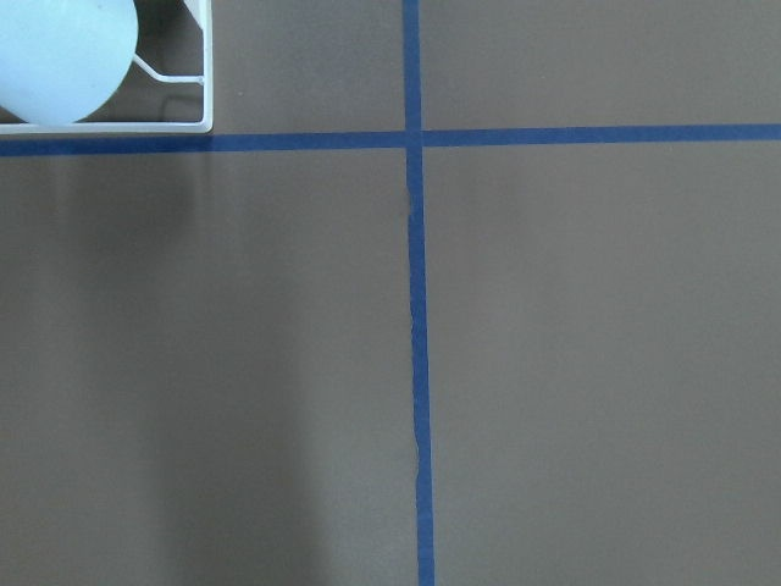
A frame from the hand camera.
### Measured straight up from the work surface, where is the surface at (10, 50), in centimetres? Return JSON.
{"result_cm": 12.7}

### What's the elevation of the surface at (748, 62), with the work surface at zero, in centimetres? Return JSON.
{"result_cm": 0.0}

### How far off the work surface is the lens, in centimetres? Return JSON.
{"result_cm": 33.8}

